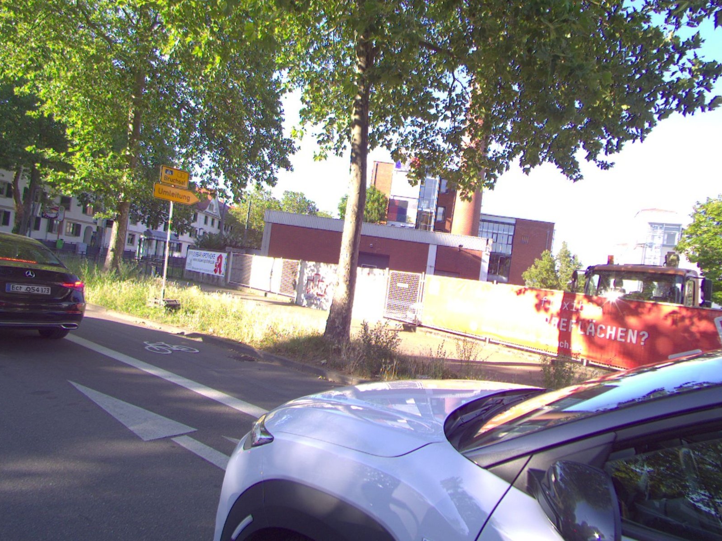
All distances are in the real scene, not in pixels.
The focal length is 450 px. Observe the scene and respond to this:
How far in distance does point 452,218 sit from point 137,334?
50.3 m

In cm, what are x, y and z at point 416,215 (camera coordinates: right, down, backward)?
(686, -644, -5433)

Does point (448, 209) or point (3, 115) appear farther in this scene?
point (448, 209)

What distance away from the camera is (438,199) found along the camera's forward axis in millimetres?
62871

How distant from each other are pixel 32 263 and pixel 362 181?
5069 millimetres

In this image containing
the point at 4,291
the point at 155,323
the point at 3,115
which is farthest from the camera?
the point at 3,115

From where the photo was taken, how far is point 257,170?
21.2 meters

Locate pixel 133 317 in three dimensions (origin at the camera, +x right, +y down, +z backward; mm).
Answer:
(-5098, 1011, -10132)

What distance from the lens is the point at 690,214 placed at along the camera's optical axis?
26288 millimetres

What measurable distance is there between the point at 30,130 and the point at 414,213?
37142 mm

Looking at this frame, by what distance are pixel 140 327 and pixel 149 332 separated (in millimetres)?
531

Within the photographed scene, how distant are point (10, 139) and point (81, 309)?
96.7 ft

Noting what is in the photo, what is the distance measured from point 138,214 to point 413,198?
41832 millimetres

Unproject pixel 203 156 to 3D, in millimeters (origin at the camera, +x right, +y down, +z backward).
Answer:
(-6768, -4707, -19516)

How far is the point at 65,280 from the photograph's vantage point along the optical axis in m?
6.12

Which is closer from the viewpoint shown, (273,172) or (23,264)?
(23,264)

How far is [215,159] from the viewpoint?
69.7 ft

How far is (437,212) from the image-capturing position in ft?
206

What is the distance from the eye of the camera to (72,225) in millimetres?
58134

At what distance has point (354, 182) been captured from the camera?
813 centimetres

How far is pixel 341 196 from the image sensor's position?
55116 mm

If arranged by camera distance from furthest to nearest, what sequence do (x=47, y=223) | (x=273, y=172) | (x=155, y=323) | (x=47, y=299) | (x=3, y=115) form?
(x=47, y=223)
(x=3, y=115)
(x=273, y=172)
(x=155, y=323)
(x=47, y=299)

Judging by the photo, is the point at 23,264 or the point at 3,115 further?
the point at 3,115
